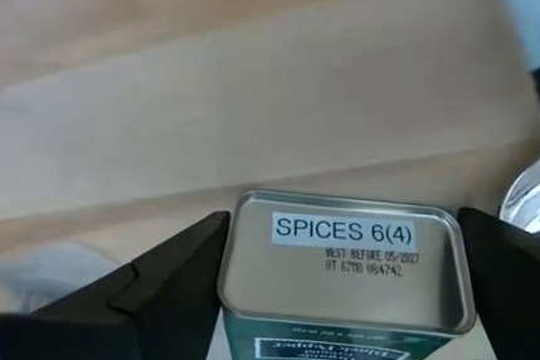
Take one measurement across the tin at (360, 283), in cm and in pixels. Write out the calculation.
True span ~ 5.7 cm
Edges: (219, 283), (468, 283)
Apparent span = 468 - 219 = 249 px
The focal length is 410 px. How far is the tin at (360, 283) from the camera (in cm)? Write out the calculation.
Distance = focal length * true span / apparent span = 410 * 5.7 / 249 = 9.4 cm
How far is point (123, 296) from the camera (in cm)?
6.3
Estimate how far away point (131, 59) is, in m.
0.07
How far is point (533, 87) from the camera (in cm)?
7.3
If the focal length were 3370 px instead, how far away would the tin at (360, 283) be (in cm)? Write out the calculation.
Distance = focal length * true span / apparent span = 3370 * 5.7 / 249 = 77.1 cm
